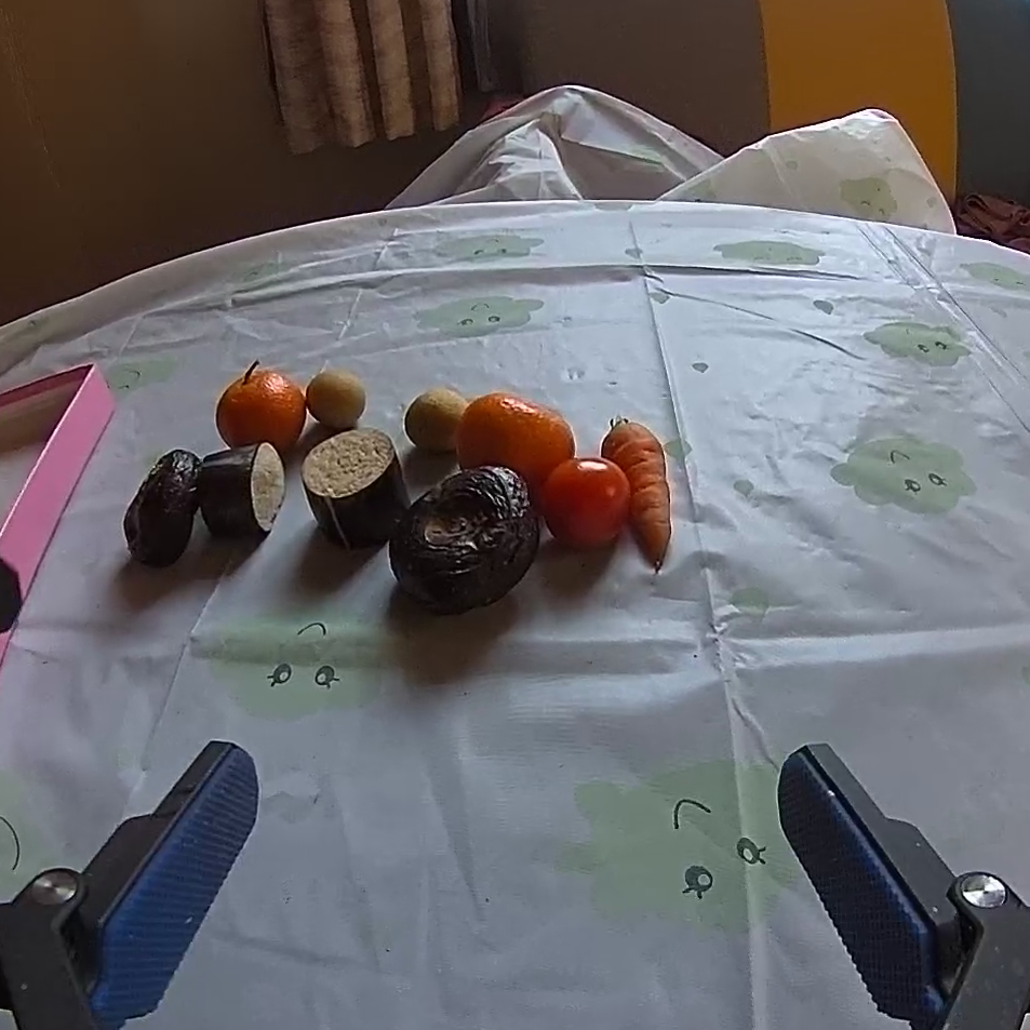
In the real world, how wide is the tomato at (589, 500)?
about 0.028 meters

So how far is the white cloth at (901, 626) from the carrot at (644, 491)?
about 0.094 meters

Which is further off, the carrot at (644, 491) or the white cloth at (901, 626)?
the carrot

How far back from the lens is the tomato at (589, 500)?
about 0.199 meters

